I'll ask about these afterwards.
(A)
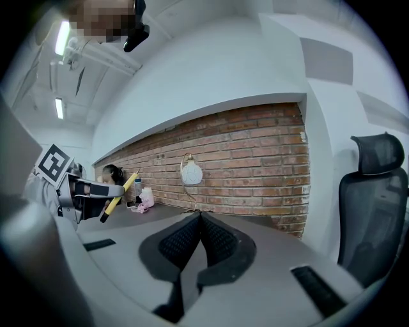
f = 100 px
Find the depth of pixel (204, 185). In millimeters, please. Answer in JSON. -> {"answer_mm": 653}
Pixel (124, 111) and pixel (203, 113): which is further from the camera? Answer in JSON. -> {"answer": "pixel (124, 111)"}
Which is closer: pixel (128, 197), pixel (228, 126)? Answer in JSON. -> {"answer": "pixel (228, 126)"}
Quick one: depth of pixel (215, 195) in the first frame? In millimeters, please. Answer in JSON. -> {"answer_mm": 618}
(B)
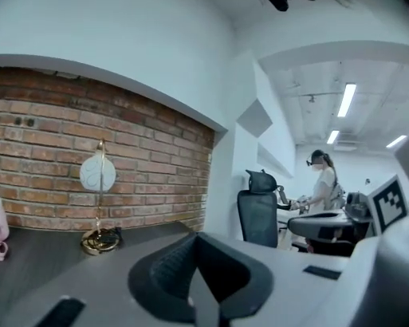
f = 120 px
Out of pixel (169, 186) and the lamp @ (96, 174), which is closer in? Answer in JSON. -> {"answer": "lamp @ (96, 174)"}
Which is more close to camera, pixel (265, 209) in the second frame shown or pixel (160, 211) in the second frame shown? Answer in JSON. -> {"answer": "pixel (160, 211) in the second frame shown"}
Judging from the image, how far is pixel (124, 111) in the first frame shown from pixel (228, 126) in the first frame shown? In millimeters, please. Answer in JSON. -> {"answer_mm": 1362}
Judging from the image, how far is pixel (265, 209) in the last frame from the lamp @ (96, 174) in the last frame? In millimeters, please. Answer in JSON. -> {"answer_mm": 1004}
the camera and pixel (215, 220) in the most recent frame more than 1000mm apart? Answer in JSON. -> {"answer": false}
